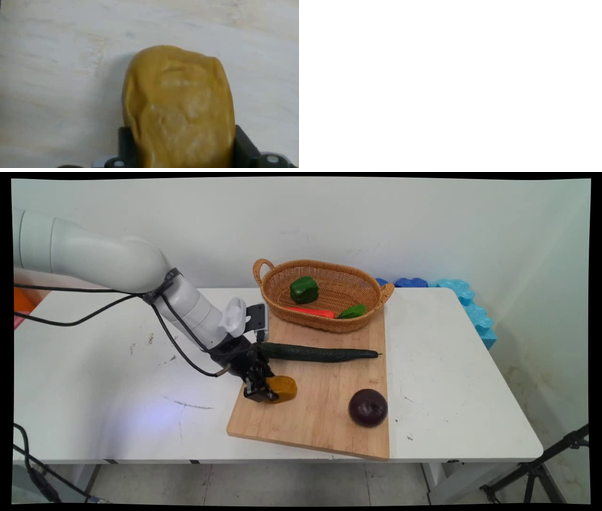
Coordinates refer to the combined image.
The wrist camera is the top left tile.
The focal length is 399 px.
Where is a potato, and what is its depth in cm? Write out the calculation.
Location: (181, 123)
Edges: (130, 127), (235, 127)
Apparent span = 235 - 130 = 105 px
Physical span ~ 4.6 cm
Distance from the camera = focal length * physical span / apparent span = 399 * 4.6 / 105 = 17.5 cm
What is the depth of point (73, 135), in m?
0.210
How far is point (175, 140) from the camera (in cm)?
17.0
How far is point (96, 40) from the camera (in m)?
0.218
